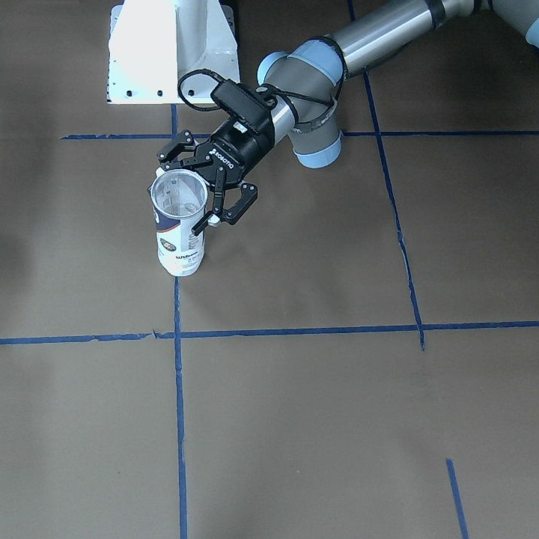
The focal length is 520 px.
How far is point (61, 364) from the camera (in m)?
0.807
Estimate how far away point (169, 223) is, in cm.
70.8
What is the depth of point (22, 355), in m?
0.813
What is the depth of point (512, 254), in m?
0.922
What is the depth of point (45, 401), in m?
0.783
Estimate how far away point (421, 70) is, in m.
1.090
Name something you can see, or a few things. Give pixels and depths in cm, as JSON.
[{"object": "clear tennis ball can", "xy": [179, 197], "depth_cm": 77.2}]
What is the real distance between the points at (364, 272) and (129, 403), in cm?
45.0
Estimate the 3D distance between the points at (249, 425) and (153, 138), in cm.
55.7
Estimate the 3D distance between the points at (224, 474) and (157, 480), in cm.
9.7
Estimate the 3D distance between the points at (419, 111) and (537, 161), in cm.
24.4
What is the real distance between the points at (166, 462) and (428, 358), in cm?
44.9
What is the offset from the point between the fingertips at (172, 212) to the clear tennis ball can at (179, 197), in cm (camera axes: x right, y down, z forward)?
0.6, -3.0, 5.4
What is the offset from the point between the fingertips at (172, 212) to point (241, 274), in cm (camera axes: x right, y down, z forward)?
10.5, 8.6, 16.2
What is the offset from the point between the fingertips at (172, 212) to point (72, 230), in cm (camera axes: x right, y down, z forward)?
-18.9, 1.0, 18.6
